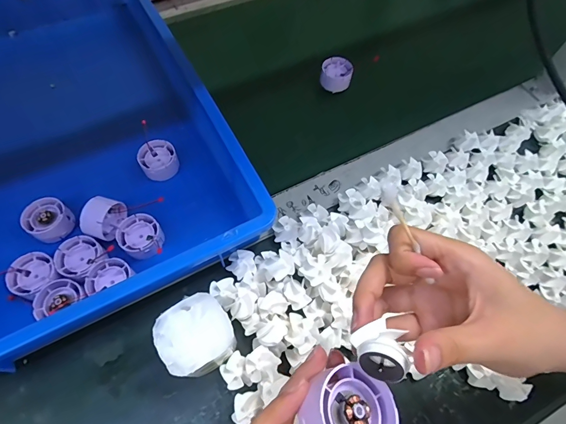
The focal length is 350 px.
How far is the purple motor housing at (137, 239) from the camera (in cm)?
40.3
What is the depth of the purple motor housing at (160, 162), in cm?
45.6
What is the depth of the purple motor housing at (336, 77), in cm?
53.6
